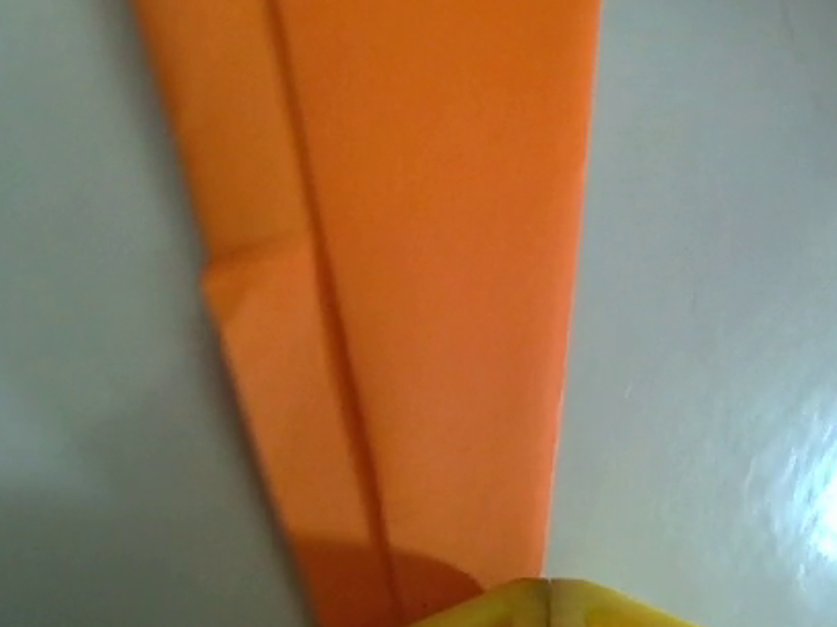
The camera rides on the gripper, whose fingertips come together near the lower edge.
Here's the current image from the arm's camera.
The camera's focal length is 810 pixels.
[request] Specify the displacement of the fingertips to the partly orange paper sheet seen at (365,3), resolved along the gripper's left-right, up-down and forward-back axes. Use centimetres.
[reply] Left: 1.7 cm, up: 6.6 cm and forward: 1.1 cm.
